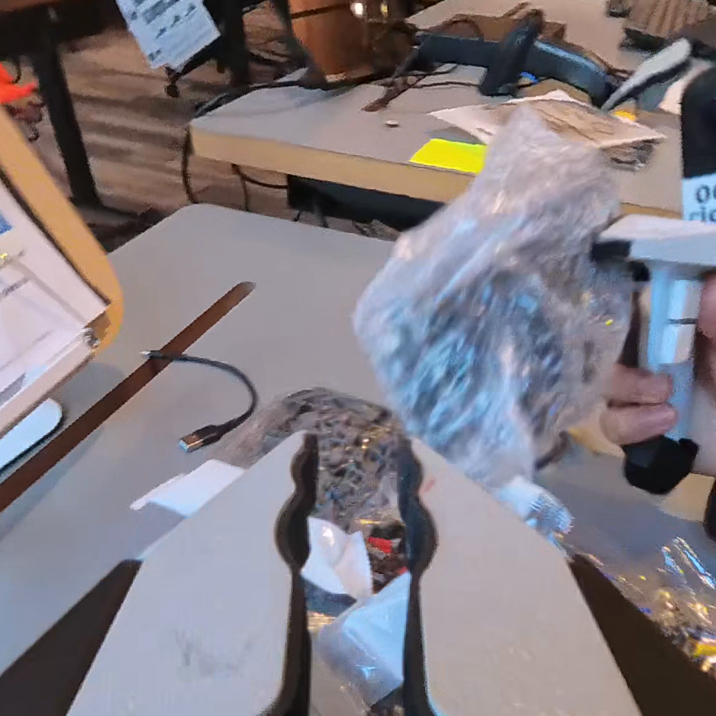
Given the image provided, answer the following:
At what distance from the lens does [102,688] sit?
67mm

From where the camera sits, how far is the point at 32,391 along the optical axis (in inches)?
14.62

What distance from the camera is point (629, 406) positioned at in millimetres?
319

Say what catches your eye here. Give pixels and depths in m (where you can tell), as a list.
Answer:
- grey table (72, 568): 0.350 m
- black USB cable (202, 437)

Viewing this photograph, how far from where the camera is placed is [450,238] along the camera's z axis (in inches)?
7.44

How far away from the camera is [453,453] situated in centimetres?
19.3

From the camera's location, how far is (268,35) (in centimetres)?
457.9

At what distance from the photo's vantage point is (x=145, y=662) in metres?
0.071

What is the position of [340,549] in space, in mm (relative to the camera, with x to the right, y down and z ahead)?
(-10, 112, 329)

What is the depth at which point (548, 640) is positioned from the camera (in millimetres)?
74
